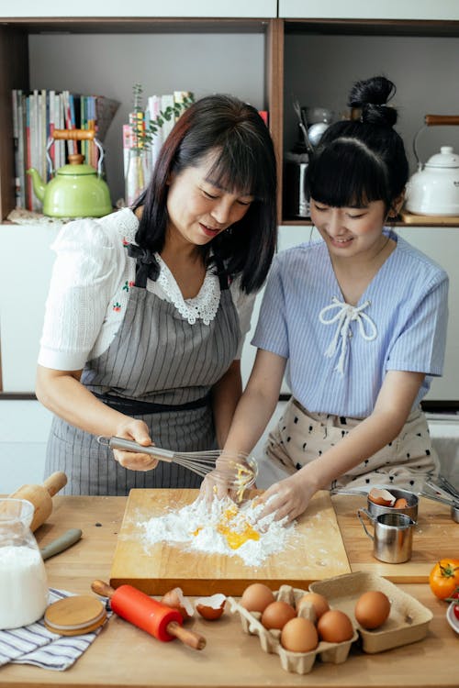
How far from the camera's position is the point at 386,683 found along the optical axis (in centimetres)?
106

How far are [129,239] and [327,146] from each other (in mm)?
464

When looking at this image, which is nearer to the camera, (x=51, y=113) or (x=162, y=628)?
(x=162, y=628)

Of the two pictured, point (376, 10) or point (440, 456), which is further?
point (376, 10)

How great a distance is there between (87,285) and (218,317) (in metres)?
0.33

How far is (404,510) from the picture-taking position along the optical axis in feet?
4.69

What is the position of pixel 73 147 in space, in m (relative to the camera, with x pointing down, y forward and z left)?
(-0.73, 3.05, 0.57)

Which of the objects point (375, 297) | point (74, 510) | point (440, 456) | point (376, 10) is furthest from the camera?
point (376, 10)

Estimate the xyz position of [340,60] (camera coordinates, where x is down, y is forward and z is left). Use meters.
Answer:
(-1.10, 3.21, -0.43)

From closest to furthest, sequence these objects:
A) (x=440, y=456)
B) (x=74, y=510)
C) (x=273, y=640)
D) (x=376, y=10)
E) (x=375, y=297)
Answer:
(x=273, y=640)
(x=74, y=510)
(x=375, y=297)
(x=440, y=456)
(x=376, y=10)

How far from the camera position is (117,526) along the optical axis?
1.48 m

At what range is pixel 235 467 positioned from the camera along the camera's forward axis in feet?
5.25

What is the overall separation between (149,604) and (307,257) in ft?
3.33

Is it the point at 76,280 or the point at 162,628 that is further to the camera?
the point at 76,280

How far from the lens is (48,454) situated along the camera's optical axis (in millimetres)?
1878

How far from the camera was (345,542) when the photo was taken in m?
1.44

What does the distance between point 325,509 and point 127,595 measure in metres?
0.47

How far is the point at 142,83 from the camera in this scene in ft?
10.6

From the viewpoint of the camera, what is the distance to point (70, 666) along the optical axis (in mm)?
1082

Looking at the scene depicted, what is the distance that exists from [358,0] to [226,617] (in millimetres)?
2253

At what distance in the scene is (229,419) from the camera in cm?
191

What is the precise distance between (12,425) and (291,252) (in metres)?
1.54

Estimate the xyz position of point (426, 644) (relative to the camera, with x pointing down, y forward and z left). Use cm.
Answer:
(42, 115, -27)
